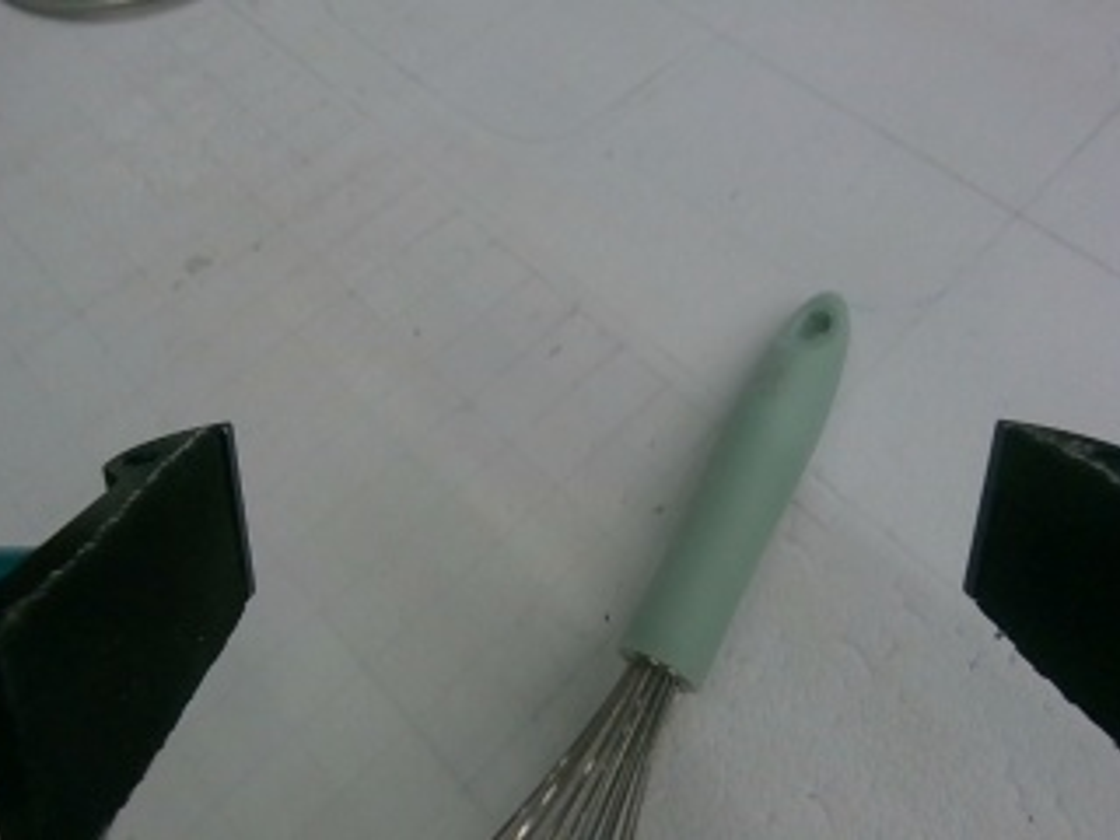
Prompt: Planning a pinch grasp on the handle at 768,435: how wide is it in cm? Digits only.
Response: 2.2

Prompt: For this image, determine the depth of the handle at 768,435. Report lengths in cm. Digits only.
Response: 20.0

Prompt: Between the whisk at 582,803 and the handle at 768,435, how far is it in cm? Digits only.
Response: 10.3

